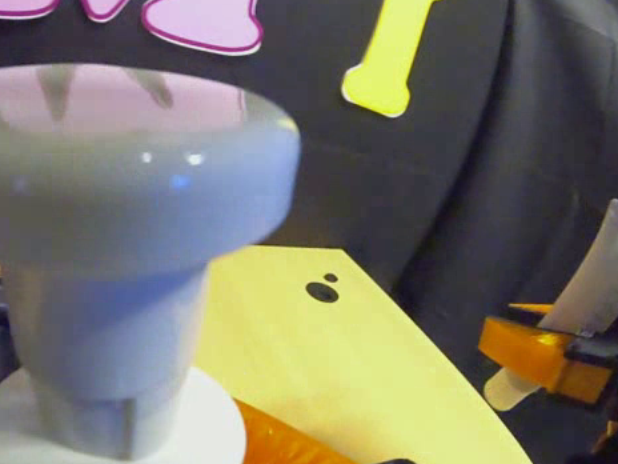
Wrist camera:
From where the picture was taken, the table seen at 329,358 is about 54.0 centimeters away.
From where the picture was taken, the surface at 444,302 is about 93.0 centimeters away.
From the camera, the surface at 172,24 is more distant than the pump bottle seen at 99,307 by 36.1 centimeters.
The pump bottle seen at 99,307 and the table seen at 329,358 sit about 52.8 centimeters from each other.
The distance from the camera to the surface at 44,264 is 3.7 centimeters.
